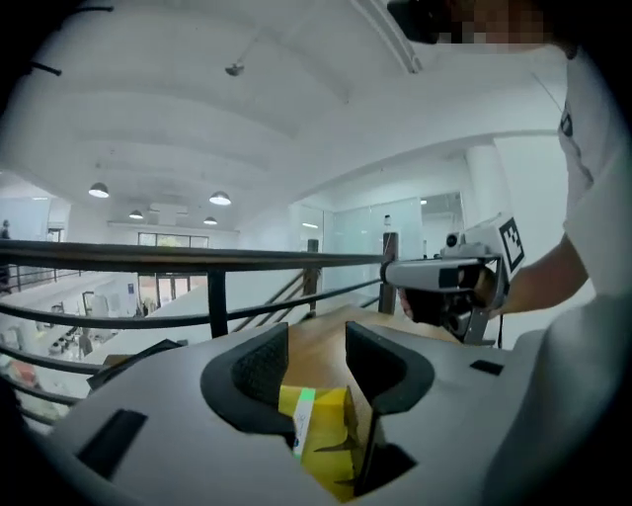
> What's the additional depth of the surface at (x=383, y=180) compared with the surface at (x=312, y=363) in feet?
Around 12.0 ft deeper.
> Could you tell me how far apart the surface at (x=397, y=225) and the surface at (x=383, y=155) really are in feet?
The distance is about 8.3 ft.
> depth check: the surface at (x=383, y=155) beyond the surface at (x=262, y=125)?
no
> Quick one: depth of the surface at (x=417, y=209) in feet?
The surface at (x=417, y=209) sits about 11.2 ft away.
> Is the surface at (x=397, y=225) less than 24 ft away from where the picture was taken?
yes
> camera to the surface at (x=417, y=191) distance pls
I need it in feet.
Depth: 11.1 ft.
